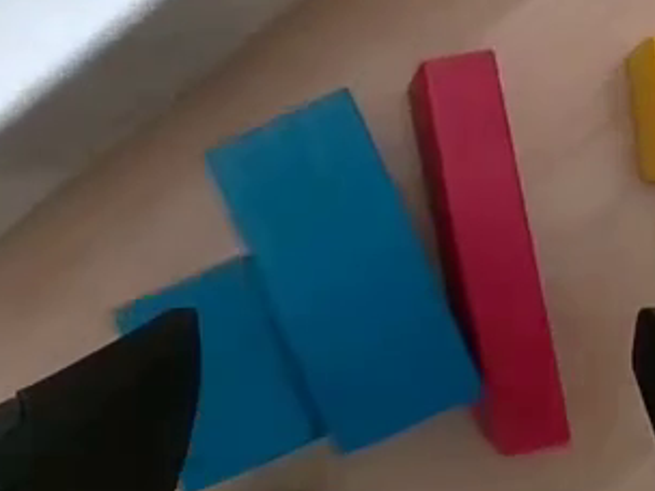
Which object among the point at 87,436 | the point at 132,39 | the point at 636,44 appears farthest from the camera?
the point at 636,44

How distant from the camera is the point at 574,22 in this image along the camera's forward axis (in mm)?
149

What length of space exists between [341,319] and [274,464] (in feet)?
0.152

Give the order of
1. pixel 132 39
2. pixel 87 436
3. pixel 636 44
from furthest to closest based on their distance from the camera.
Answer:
pixel 636 44
pixel 132 39
pixel 87 436

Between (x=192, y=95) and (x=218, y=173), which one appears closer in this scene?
(x=218, y=173)

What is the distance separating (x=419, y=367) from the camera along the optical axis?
0.123 metres

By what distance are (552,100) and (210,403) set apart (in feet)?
0.311

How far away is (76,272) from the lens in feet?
0.496

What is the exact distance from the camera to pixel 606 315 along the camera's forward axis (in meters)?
0.150

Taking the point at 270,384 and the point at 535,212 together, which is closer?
the point at 270,384

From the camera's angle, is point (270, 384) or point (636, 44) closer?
point (270, 384)

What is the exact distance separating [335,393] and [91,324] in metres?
0.059

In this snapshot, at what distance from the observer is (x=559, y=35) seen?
0.149 metres

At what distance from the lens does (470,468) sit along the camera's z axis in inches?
5.93

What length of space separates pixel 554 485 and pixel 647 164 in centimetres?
7.2

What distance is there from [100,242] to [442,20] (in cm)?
8.8

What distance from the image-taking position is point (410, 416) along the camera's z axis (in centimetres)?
12.4

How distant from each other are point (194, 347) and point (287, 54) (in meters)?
0.070

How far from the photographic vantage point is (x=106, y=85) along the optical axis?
121 mm

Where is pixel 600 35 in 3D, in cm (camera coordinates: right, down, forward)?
(5.9, -4.6, 14.9)

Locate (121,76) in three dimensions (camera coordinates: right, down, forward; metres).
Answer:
(-0.036, -0.029, 0.121)

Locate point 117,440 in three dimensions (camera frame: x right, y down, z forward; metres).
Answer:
(-0.024, 0.022, 0.079)

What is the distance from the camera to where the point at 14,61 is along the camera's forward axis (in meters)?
0.149
